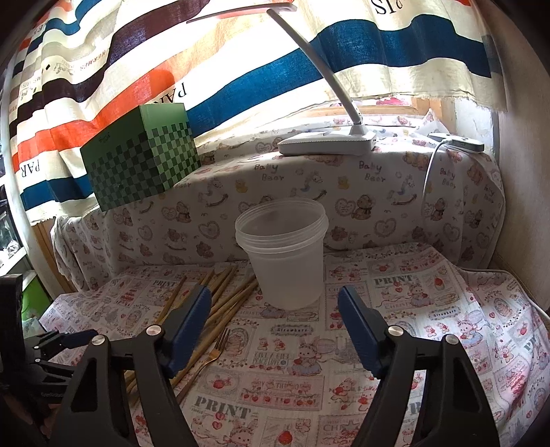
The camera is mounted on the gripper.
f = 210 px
depth of the chopsticks located at (x=229, y=303)
Answer:
roughly 0.252m
Which one is less deep in the scene, the white desk lamp located at (x=327, y=141) or the cup located at (x=285, y=254)?
Answer:
the cup
How far apart are the point at (x=196, y=176) and the fork located at (x=212, y=355) in real space, point to point?
Answer:
roughly 0.244m
How far is the fork located at (x=212, y=355) from where the picture was taken?
Answer:
roughly 0.190m
need distance the cup located at (x=285, y=254) to the white desk lamp located at (x=327, y=141)
Answer:
roughly 0.151m
How far does the point at (x=196, y=176) lie from the point of view of this shot?
Answer:
roughly 0.295m
Give the 3D distance separating the green checkered box located at (x=144, y=161) and the chopsticks located at (x=229, y=303).
Answer:
roughly 0.226m
How far from the camera would you say the green checkered box located at (x=144, y=161) is?
Answer:
roughly 0.242m
